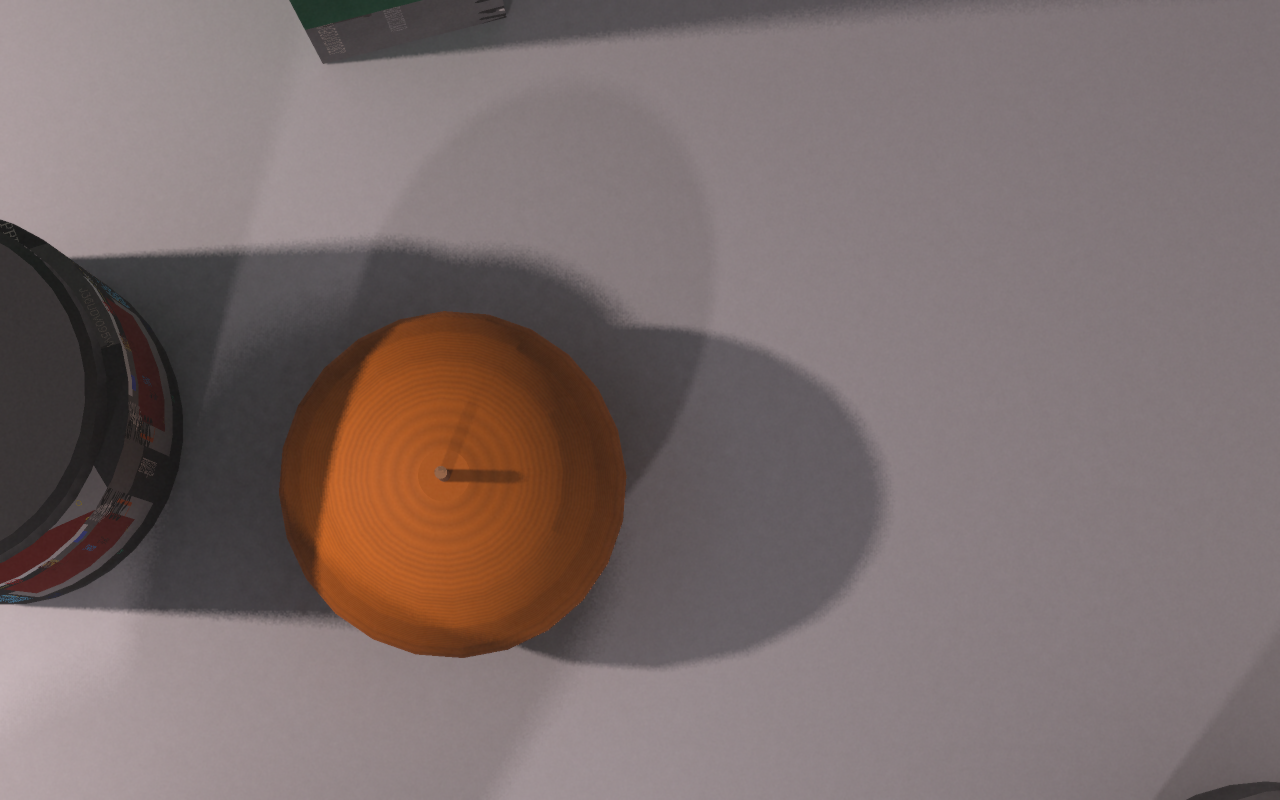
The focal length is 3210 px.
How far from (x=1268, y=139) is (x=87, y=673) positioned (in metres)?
0.283

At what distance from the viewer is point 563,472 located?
25.17 inches

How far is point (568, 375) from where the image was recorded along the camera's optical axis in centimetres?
65.2

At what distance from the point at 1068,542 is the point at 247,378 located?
0.182 metres

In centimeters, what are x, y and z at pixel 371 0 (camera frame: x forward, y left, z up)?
(65.7, 5.5, 8.2)

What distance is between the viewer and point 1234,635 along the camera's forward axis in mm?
696

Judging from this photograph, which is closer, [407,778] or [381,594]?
[381,594]

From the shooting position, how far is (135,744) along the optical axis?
2.278 feet

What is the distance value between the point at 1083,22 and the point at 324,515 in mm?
204

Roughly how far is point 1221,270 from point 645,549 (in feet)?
0.460

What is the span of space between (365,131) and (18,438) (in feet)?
0.449

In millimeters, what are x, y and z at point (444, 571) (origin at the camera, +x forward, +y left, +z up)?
(635, 39, -34)

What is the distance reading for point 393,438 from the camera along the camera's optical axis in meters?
0.635

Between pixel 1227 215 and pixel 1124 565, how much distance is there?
0.080m

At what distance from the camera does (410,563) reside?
635 millimetres

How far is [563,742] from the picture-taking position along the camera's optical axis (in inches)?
27.33

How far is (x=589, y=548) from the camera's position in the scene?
648mm

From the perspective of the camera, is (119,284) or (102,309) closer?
(102,309)

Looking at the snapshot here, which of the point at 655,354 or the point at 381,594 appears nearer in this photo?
the point at 381,594

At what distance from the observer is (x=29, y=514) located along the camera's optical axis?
1.963 feet

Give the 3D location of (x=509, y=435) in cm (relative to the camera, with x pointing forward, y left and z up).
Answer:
(63.5, 2.6, -0.7)
